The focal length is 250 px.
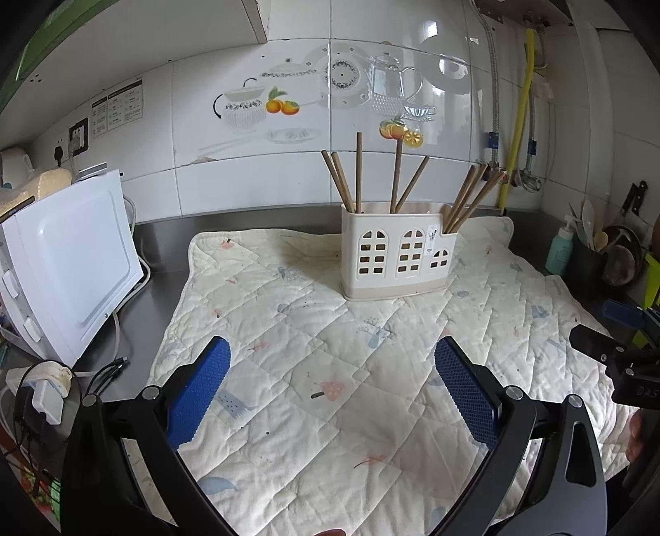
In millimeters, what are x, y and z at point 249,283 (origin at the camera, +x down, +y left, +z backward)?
(30, 153, -449)

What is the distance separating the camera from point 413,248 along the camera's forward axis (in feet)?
1.232

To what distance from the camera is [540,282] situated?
42.5cm

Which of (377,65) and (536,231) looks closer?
(377,65)

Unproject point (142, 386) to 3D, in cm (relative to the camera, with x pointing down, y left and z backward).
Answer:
(15.8, 25.1, -23.7)

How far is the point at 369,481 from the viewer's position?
0.520 feet

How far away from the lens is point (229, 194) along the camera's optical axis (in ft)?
1.583

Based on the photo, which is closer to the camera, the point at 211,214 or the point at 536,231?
the point at 211,214

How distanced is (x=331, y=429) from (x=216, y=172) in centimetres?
48.8

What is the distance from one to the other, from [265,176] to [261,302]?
25.2cm

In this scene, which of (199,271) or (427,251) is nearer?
(427,251)

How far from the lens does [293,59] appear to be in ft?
1.214

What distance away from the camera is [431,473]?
15.7 centimetres

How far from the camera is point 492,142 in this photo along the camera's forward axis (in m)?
0.459

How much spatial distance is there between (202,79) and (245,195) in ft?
0.910

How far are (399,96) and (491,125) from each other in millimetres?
259

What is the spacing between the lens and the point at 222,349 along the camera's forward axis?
10.4 centimetres
